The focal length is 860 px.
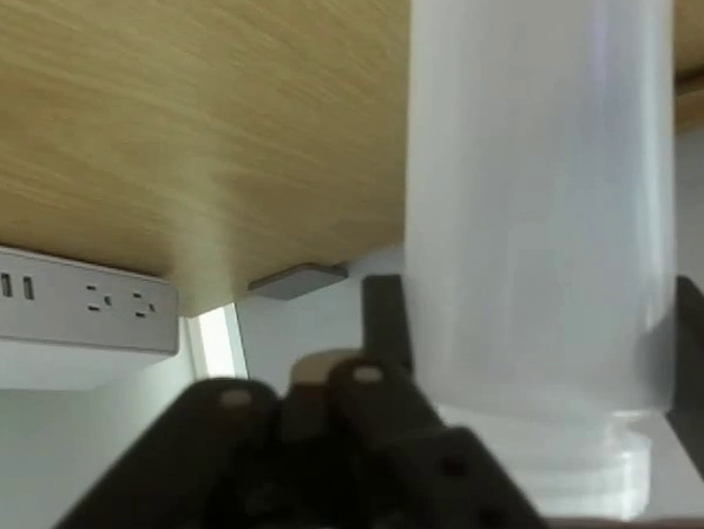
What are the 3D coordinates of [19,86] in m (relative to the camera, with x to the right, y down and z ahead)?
(-0.124, -0.066, 0.324)

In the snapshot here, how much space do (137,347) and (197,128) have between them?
0.196 m

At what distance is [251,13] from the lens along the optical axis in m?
0.309

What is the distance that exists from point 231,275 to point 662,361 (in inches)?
18.66

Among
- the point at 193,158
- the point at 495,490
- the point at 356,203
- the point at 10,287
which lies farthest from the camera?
the point at 356,203

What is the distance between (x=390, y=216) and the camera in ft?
1.827

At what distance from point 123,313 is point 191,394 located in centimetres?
42.4

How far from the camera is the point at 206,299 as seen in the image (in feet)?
2.129

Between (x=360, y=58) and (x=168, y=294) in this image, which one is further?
(x=168, y=294)

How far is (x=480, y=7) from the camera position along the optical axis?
144mm

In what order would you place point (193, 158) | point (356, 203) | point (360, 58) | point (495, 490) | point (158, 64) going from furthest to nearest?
1. point (356, 203)
2. point (193, 158)
3. point (360, 58)
4. point (158, 64)
5. point (495, 490)

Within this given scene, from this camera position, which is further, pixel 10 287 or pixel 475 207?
pixel 10 287

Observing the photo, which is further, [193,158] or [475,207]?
[193,158]

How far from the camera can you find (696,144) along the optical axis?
0.552 metres

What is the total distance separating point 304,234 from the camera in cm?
55.5

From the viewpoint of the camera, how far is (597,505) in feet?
0.491

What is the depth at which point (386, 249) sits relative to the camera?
24.49 inches

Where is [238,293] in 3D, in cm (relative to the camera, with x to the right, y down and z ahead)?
(-8.5, 2.1, 65.4)

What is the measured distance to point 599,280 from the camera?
0.145 meters

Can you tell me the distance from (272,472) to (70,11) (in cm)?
22.0

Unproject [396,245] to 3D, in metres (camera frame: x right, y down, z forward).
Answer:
(0.032, -0.014, 0.621)

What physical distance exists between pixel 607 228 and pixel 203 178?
319 millimetres
